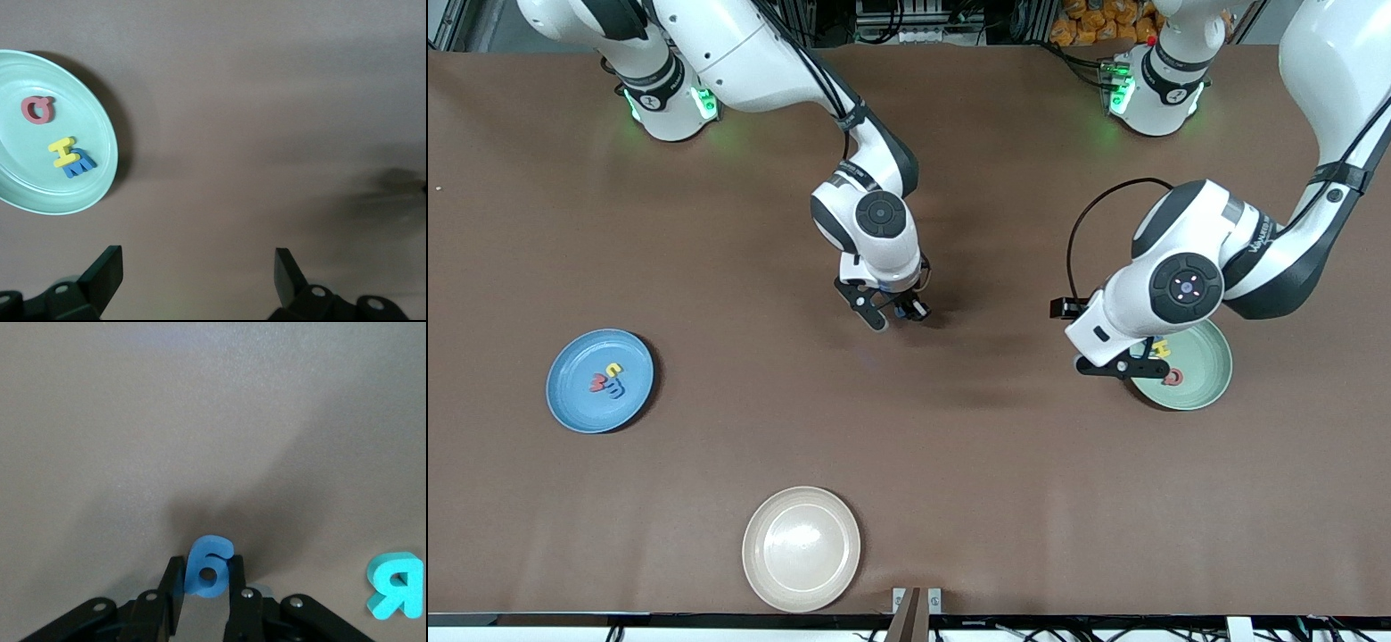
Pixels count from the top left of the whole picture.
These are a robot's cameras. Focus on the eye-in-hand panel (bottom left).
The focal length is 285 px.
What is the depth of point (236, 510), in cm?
15.4
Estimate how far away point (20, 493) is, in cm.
15.8
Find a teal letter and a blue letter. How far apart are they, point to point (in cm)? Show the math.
Teal letter: pixel (396, 585), depth ≈ 14.9 cm
Blue letter: pixel (208, 567), depth ≈ 15.7 cm
Difference in the image plane ≈ 10.0 cm
Depth difference = 15.7 - 14.9 = 0.8 cm
Distance = √(difference in the image plane² + depth difference²) = √(10.0² + 0.8²) = 10.0 cm
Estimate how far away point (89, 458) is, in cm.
15.4
